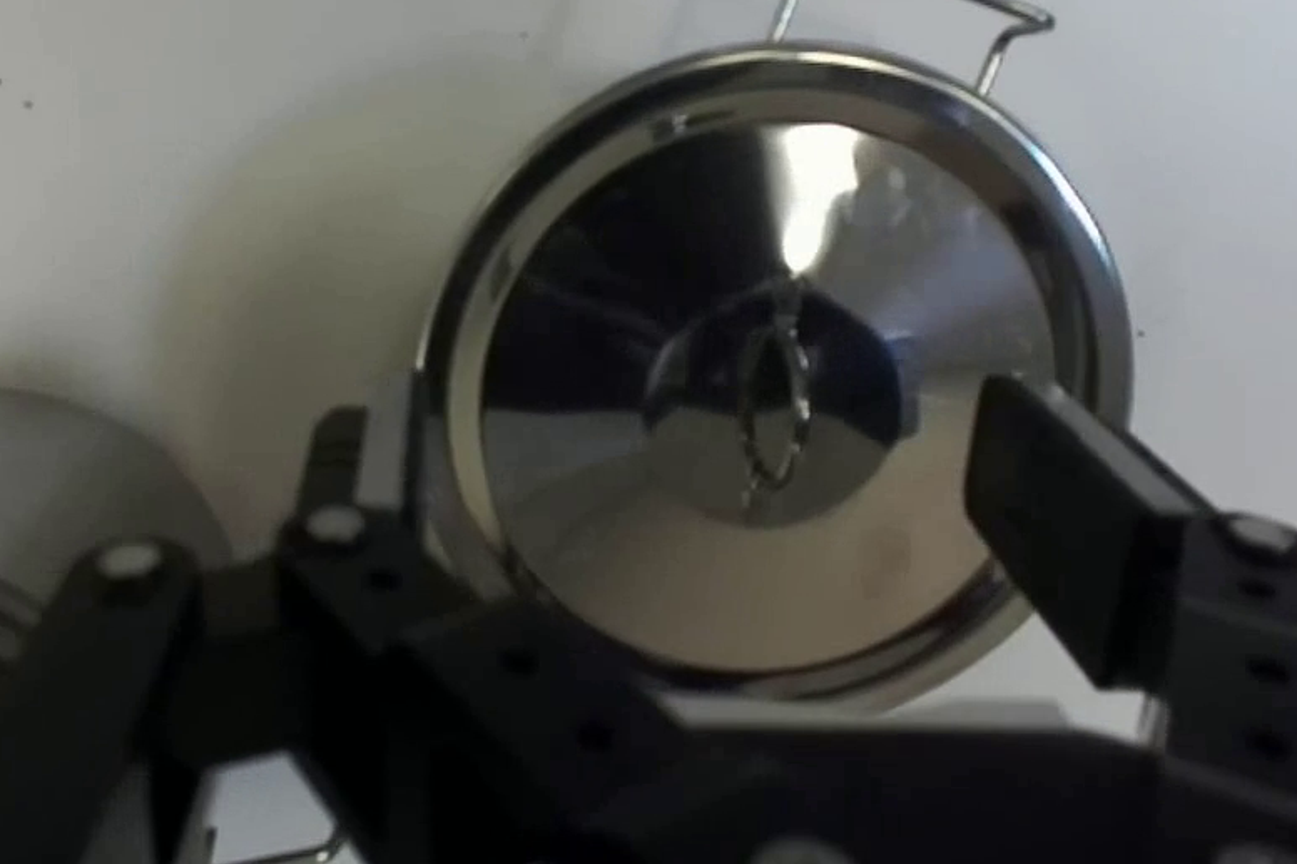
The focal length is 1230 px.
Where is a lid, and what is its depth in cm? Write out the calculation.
Location: (784, 244)
Opposite edges: (636, 649), (925, 67)
Size in pixels = √((925 − 636)² + (649 − 67)²) = 650 px
Actual size ≈ 8.9 cm
Depth = focal length × actual size ÷ size in pixels = 1230 × 8.9 ÷ 650 = 16.8 cm
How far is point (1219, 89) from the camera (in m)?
0.200
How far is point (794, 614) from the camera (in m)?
0.170
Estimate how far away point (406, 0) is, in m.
0.197
